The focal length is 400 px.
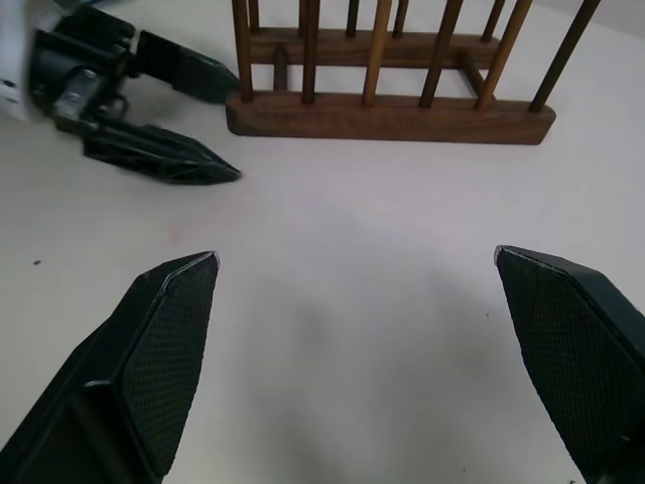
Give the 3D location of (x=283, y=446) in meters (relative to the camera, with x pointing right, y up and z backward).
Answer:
(-0.012, -0.072, -0.139)

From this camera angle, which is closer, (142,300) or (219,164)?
(142,300)

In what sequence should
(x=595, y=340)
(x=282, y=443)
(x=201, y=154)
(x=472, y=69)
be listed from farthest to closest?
(x=472, y=69)
(x=201, y=154)
(x=282, y=443)
(x=595, y=340)

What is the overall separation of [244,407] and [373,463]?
0.162ft

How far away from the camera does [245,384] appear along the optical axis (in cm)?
15.1

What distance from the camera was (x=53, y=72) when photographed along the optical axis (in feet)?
0.630

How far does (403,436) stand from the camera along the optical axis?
0.461 ft

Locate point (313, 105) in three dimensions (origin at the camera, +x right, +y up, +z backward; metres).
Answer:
(-0.002, 0.084, -0.244)

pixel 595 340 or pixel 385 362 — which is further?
pixel 385 362

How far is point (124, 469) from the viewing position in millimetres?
62

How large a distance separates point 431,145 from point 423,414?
174 mm

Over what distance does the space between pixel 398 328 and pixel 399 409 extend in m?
0.033

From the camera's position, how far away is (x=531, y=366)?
0.085 metres

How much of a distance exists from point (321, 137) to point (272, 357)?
0.151 meters

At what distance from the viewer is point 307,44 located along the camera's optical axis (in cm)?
21.9

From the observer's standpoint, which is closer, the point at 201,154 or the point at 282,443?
the point at 282,443

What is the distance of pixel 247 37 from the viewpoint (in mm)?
213

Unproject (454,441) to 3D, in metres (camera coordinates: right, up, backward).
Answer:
(0.047, -0.068, -0.135)

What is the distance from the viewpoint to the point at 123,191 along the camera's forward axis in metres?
0.214

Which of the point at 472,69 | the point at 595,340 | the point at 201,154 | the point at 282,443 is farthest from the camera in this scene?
the point at 472,69

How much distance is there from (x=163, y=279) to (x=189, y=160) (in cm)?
14.5

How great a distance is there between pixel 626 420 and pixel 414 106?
0.722ft

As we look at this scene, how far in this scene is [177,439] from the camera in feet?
0.244
